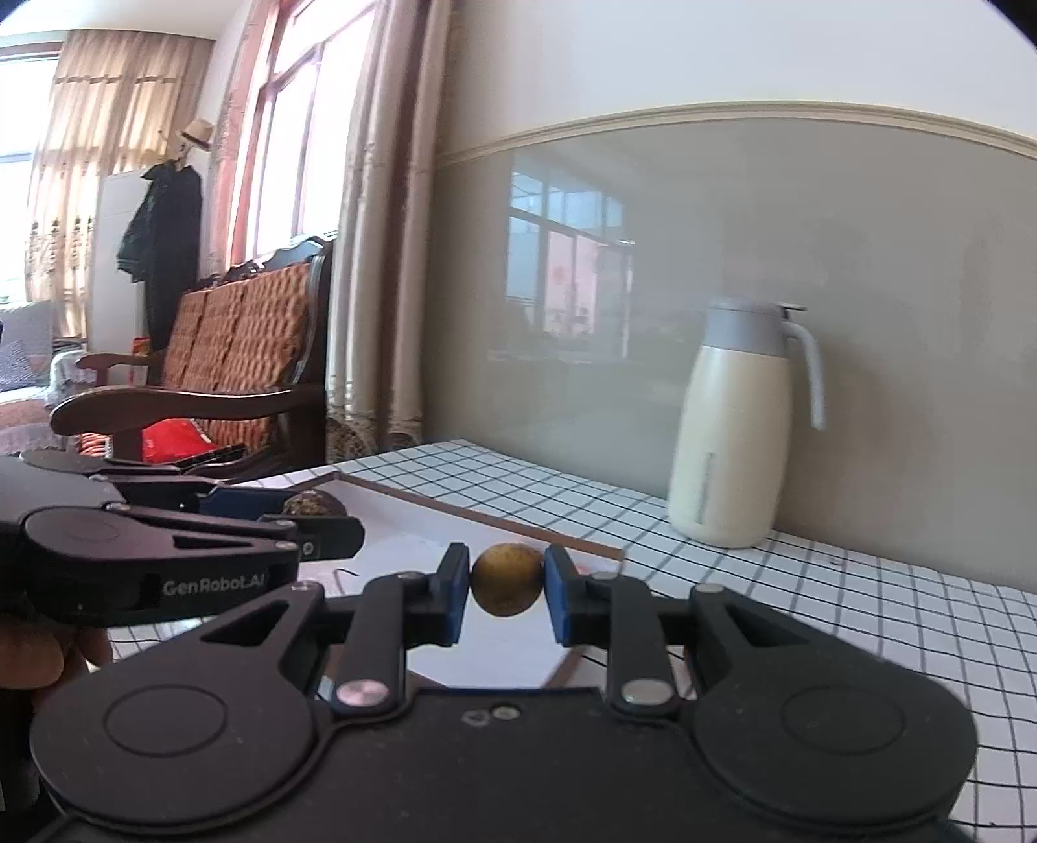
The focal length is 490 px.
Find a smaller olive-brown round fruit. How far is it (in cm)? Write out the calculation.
Position in the image: (505, 572)
Edges: (507, 543), (507, 616)
Apparent size = 616 - 543 = 73 px
Actual size ≈ 2.1 cm
Distance = focal length × actual size / apparent size = 490 × 2.1 / 73 = 14.1 cm
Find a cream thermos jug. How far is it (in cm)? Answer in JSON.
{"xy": [736, 419], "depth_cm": 47.1}
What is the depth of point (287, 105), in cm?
159.9
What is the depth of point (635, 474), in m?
0.691
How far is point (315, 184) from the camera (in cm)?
140.5
